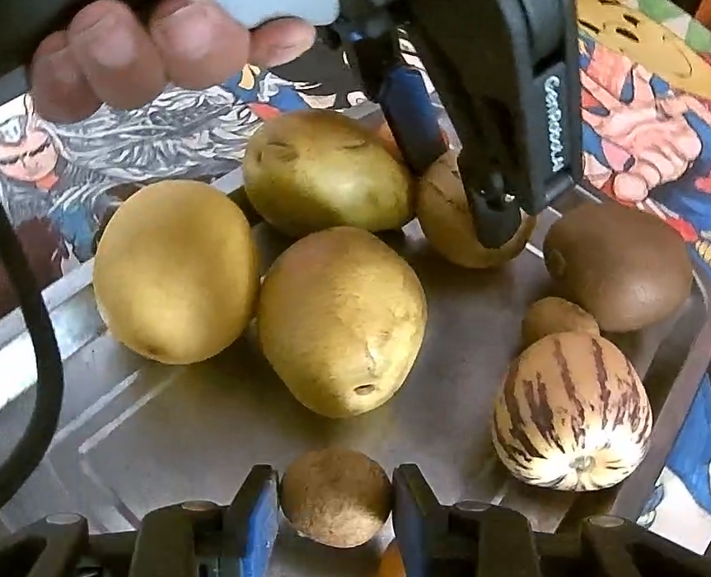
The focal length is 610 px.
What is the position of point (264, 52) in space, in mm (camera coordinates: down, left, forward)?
(-58, 22, 142)

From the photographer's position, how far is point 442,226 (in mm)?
227

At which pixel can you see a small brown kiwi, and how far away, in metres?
(335, 498), 0.126 metres

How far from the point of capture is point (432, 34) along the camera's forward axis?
0.13 meters

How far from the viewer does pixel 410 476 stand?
121 mm

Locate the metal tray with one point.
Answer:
[16,426]

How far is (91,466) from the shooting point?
0.17m

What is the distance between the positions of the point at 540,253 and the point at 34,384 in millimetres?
209

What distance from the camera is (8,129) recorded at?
0.842 ft

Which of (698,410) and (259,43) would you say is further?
(698,410)

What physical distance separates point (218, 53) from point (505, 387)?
0.402 ft

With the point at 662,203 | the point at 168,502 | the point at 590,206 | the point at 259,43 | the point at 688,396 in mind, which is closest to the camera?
the point at 259,43

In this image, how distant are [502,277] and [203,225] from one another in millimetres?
128

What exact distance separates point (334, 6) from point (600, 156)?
9.26 inches

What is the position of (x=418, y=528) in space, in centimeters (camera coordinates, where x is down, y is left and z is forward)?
(4.1, -1.1, 10.0)

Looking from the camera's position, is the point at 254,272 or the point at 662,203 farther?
the point at 662,203

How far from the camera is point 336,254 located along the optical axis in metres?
0.18

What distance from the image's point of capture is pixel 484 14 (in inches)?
4.24

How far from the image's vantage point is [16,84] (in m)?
0.12
